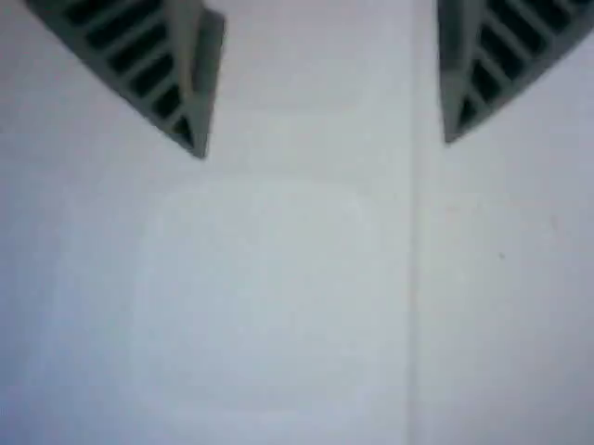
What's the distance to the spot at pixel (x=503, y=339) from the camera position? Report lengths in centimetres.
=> ~22.7 centimetres
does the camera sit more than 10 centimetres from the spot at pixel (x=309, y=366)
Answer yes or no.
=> yes
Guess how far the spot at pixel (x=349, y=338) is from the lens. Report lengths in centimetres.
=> ~23.1 centimetres
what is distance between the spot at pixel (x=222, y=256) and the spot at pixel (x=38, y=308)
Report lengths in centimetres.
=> ~10.8 centimetres
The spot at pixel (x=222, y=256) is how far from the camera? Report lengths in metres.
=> ~0.222 metres
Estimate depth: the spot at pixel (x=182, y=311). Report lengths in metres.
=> ~0.230 metres
